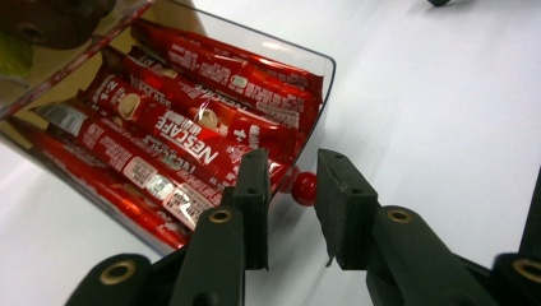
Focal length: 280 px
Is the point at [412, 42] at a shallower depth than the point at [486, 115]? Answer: nope
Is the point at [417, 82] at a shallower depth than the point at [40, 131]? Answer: nope
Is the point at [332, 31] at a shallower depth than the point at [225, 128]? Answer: nope
